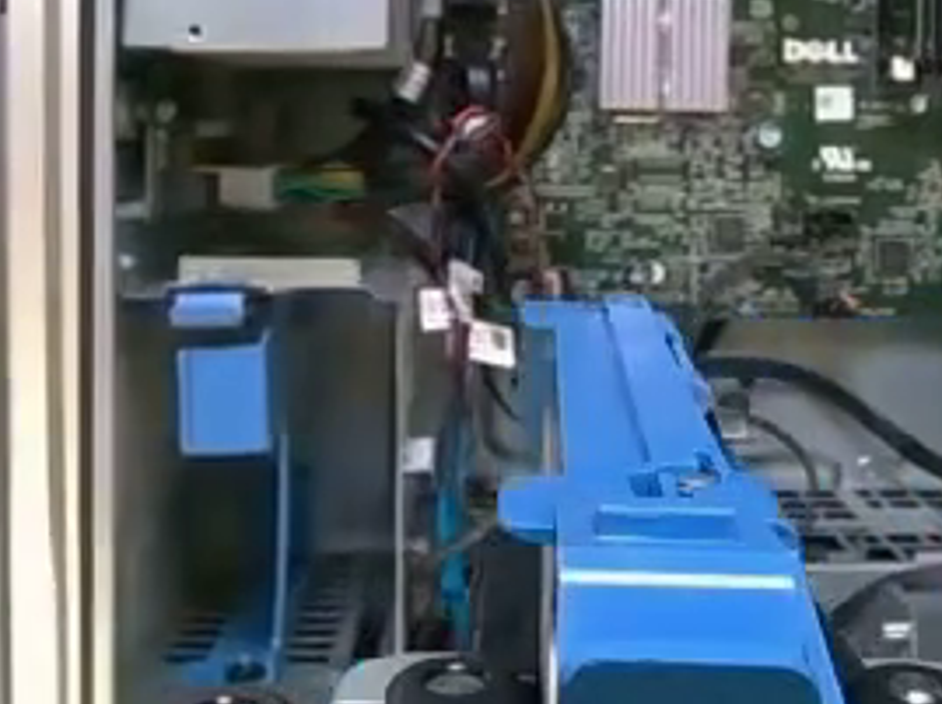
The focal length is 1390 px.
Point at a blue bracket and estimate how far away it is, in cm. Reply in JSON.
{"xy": [691, 635], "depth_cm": 9.9}
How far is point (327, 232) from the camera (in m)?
0.409
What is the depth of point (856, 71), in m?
0.490
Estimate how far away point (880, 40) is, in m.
0.488
